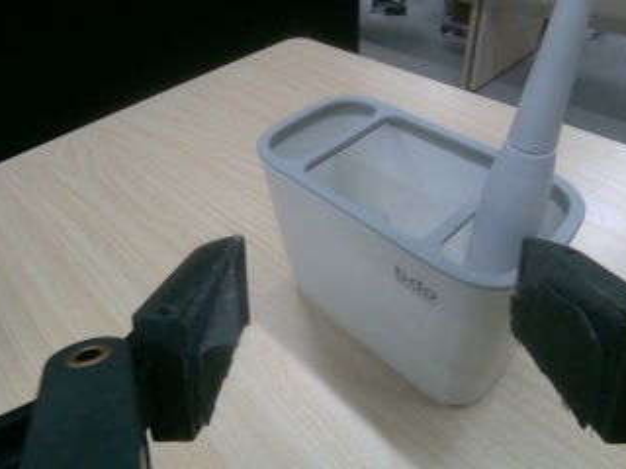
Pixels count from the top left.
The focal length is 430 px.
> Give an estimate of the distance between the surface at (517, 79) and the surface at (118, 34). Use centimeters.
Somewhere around 148.1 centimeters.
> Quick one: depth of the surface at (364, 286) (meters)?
It's 0.203 meters away.
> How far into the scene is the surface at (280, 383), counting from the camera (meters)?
Its depth is about 0.246 meters.
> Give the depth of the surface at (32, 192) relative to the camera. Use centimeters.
Maybe 40.3 centimeters.
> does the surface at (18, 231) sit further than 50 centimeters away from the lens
no
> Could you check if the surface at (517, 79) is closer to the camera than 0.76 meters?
no
